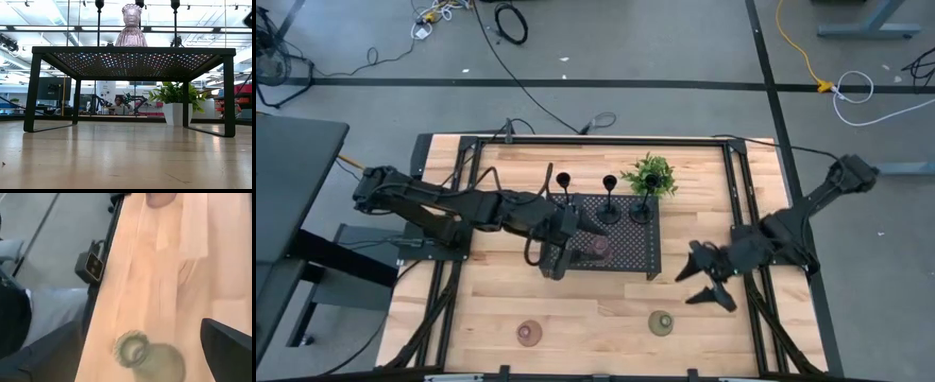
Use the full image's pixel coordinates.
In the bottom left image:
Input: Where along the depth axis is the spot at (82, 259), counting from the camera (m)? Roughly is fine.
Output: roughly 0.40 metres
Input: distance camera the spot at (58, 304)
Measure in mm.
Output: roughly 730 millimetres
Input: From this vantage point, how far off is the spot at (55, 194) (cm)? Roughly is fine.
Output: roughly 278 centimetres
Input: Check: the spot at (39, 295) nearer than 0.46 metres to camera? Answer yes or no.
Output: no
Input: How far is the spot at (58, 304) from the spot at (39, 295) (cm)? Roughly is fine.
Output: roughly 8 centimetres
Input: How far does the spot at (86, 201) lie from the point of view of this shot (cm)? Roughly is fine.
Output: roughly 234 centimetres
